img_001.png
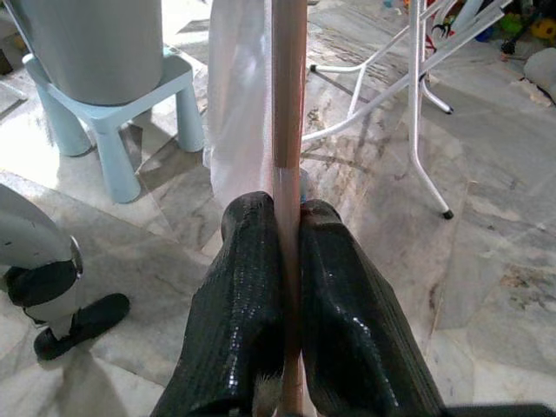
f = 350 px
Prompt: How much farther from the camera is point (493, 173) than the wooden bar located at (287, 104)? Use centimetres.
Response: 119 cm.

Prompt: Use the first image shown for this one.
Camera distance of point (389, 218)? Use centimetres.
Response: 107 cm.

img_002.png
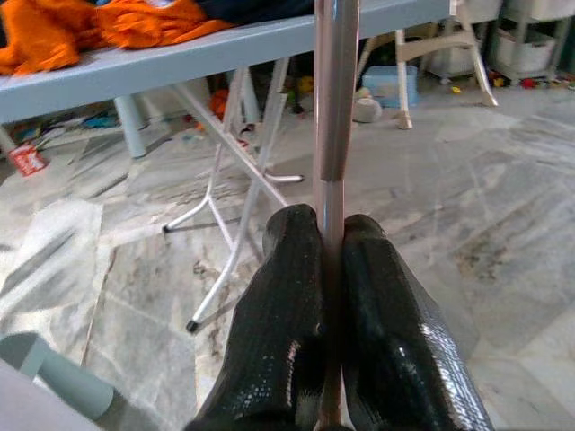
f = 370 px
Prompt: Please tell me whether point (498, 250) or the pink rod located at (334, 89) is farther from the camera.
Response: Point (498, 250).

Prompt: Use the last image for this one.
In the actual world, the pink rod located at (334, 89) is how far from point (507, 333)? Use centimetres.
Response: 103 cm.

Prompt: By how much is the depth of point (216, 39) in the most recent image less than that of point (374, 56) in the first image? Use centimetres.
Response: 68 cm.

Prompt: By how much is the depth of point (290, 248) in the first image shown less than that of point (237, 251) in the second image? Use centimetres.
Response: 95 cm.

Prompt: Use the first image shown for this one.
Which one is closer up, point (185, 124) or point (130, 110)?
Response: Point (130, 110).

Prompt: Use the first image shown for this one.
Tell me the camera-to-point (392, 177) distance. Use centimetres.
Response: 117 cm.

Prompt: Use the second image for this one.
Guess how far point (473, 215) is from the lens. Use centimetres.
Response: 123 cm.

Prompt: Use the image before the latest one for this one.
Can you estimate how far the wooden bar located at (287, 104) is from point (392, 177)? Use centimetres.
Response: 117 cm.

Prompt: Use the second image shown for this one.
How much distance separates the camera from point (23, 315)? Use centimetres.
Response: 116 cm.

